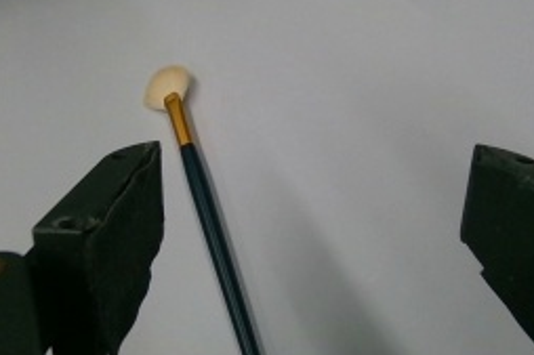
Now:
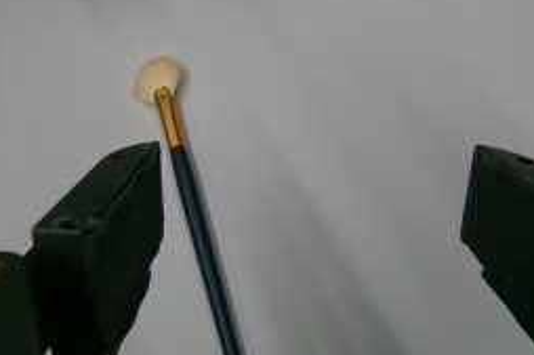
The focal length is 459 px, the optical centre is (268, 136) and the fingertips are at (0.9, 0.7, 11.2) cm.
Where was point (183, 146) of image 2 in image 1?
[195, 150]
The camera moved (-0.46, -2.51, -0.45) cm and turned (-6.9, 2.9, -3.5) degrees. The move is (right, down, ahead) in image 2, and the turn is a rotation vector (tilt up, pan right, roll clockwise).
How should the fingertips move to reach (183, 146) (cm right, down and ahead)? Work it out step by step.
In image 1: (195, 150)
Lens distortion: small
With the camera's turn undone = (195, 150) rotated by (6.9, -2.9, 3.5) degrees = (172, 89)
Parallax in y = 89 − 146 = -57 px
Pixels from centre = 89 − 136 = -47 px
Depth = (focal length × move down − pixels from centre × move ahead) ÷ parallax = (459 × (-2.51) − (-47) × (-0.45)) ÷ (-57) = (-1152.09 − 21.15) ÷ (-57) = -1173.24 ÷ (-57) = 20.6 cm
Right of the camera = (x − centre x) × depth ÷ focal length = (183 − 268) × 20.6 ÷ 459 = -3.8 cm
Down from the camera = (y − centre y) × depth ÷ focal length = (146 − 136) × 20.6 ÷ 459 = 0.4 cm
Offset = (right, down, depth) − fingertips = (-3.8, 0.4, 20.6) − (0.9, 0.7, 11.2) = (-4.7, -0.3, 9.4) cm
Between the fingers? no
